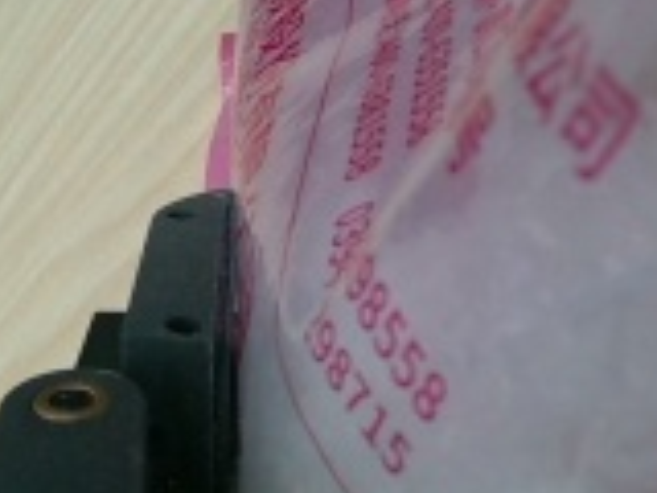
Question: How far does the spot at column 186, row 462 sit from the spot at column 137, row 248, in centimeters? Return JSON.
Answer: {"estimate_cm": 11.1}

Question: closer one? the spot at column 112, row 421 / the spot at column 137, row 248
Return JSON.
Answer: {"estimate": "spot at column 112, row 421"}

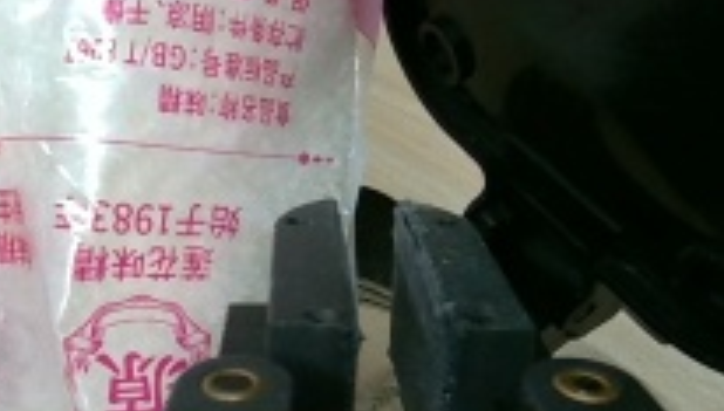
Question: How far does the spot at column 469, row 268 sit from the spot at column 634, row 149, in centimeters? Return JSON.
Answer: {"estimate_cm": 2.3}

